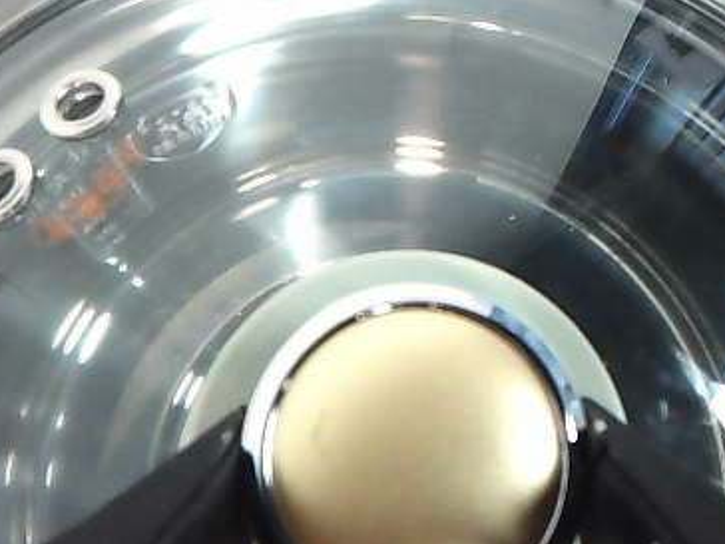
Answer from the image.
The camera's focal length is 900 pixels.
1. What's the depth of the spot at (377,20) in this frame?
approximately 0.205 metres
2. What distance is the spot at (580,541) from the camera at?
approximately 0.118 metres
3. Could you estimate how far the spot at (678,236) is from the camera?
approximately 0.211 metres
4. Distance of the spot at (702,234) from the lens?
approximately 0.208 metres
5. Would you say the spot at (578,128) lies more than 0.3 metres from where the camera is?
no
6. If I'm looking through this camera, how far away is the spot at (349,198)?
approximately 0.212 metres
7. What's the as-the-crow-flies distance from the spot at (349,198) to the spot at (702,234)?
approximately 0.083 metres
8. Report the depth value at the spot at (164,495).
approximately 0.103 metres
